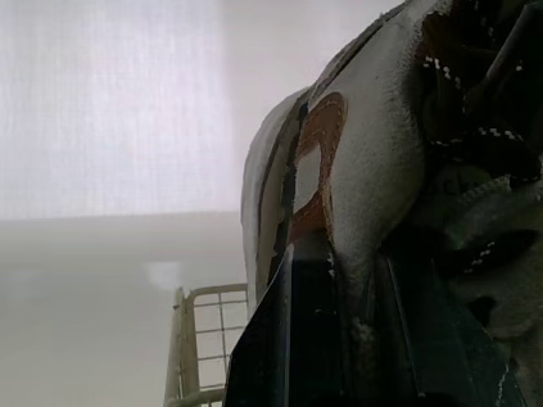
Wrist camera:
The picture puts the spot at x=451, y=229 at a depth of 0.082 meters.
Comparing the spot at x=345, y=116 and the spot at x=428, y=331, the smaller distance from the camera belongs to the spot at x=428, y=331.
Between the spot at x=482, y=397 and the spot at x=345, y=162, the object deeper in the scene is the spot at x=345, y=162.
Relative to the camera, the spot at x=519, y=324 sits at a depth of 0.081 meters.
